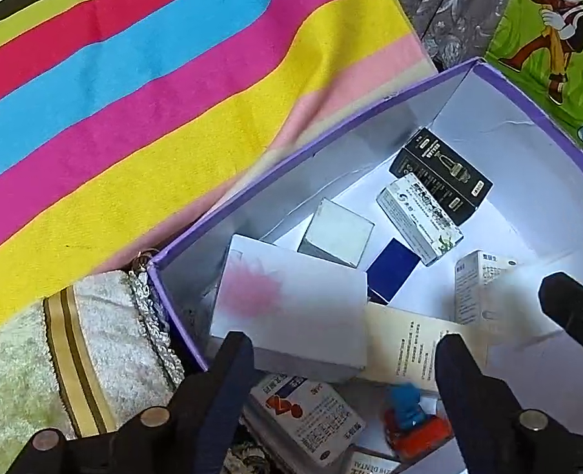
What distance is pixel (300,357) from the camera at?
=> 20.5 cm.
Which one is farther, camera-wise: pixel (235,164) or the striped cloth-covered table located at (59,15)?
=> The striped cloth-covered table located at (59,15).
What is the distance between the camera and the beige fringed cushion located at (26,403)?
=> 10.9 cm.
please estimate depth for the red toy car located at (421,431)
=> 22.1 cm.
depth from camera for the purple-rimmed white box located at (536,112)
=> 26.7 cm.
